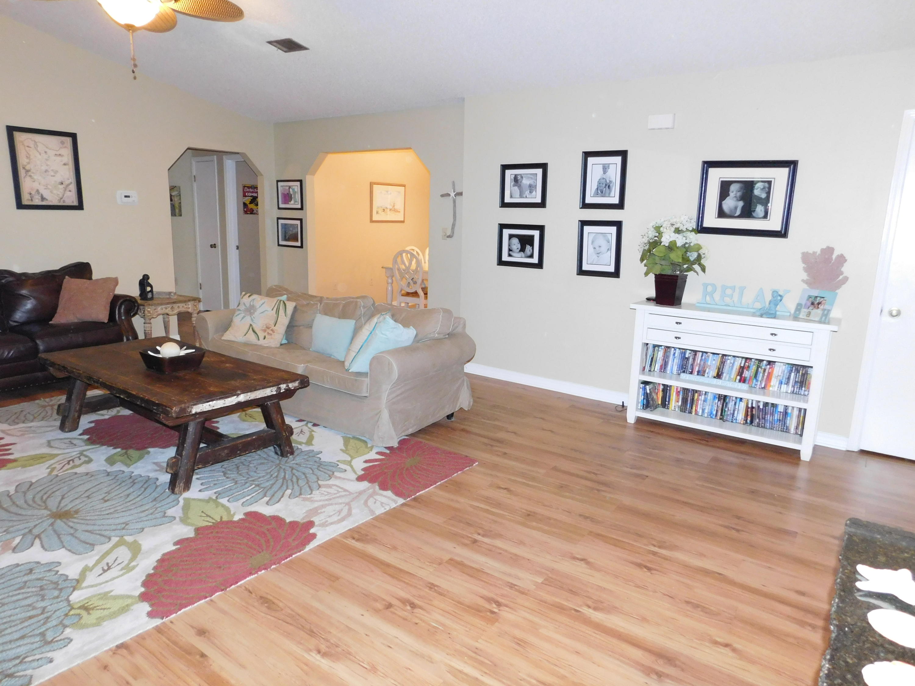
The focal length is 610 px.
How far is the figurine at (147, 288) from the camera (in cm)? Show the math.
Edge pixels: (145, 273), (146, 300)
Actual span ≈ 26.2 cm
Span in pixels = sqrt((146 - 145)^2 + (300 - 273)^2) = 27 px
Distance = focal length * actual span / span in pixels = 610 * 26.2 / 27 = 591.9 cm
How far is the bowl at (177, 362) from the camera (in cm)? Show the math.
Edge pixels: (141, 357), (205, 352)
Actual span ≈ 39.5 cm
Span in pixels = sqrt((205 - 141)^2 + (357 - 352)^2) = 64 px
Distance = focal length * actual span / span in pixels = 610 * 39.5 / 64 = 376.5 cm
